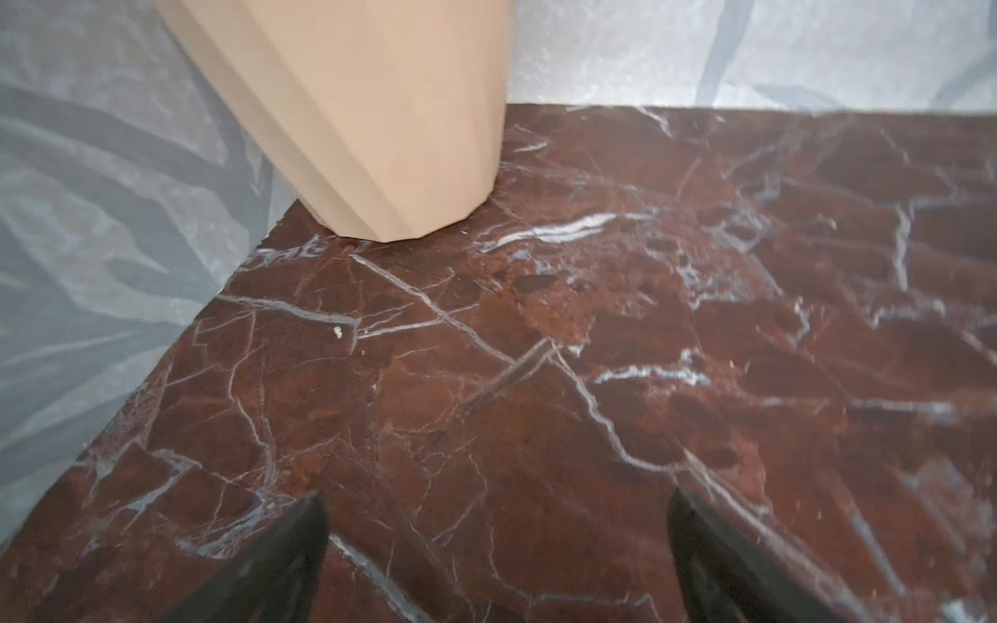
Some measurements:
shift to point the fingers at the peach flower pot at pixel column 378, row 108 = Left 5.7 cm / up 9.3 cm
forward distance from fingertips along the gripper's axis to the peach flower pot at pixel column 378, row 108 = 13.1 cm
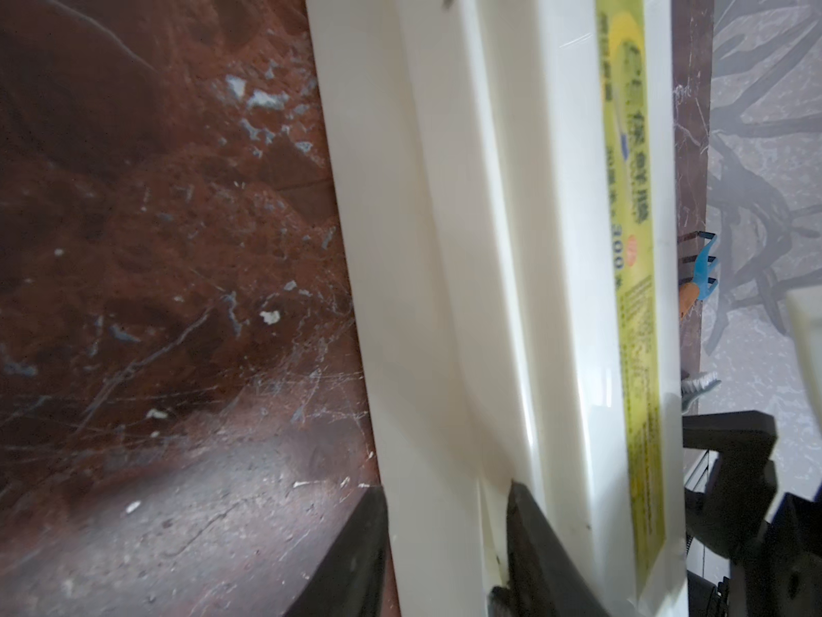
shift to point the fingers at the dispenser at pixel column 558, row 267 = Right 2.6 cm / up 6.0 cm
forward distance from fingertips along the gripper's axis to the dispenser at pixel column 558, row 267 = 1.3 cm
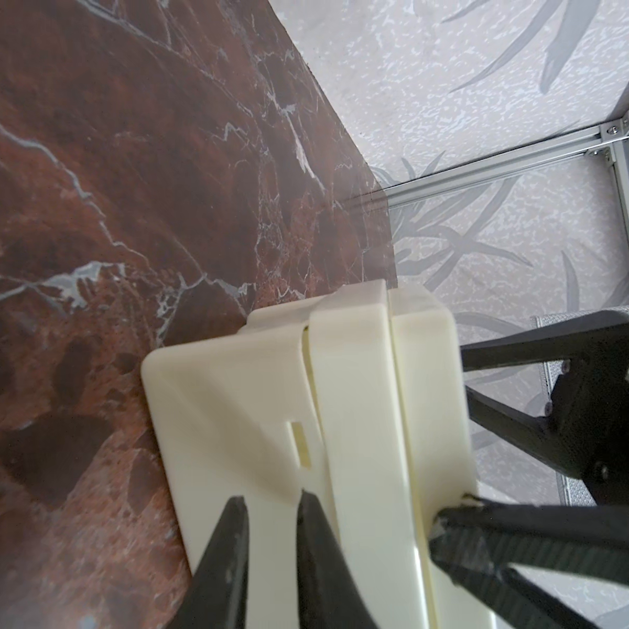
shift to point the fingers at the dispenser at pixel column 250, row 425 = Left 0.7 cm / up 1.1 cm
forward distance from fingertips along the gripper's axis to the dispenser at pixel column 250, row 425 = 1.9 cm
